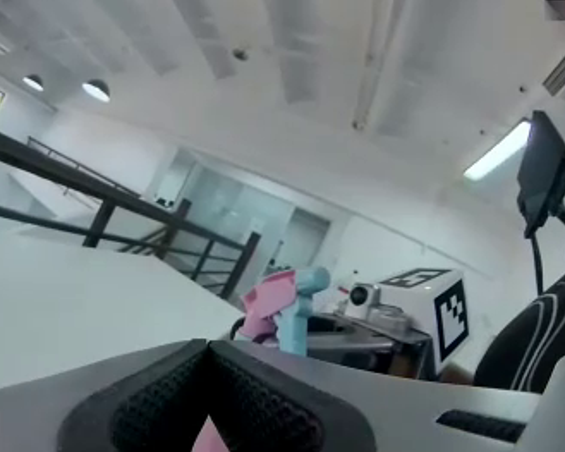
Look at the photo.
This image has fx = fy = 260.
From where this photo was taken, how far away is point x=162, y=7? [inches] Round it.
125 in
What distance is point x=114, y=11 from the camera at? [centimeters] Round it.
312 cm
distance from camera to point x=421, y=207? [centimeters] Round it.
428 cm
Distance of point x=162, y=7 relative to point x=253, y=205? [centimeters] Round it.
475 cm
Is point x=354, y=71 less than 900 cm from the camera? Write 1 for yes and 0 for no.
1
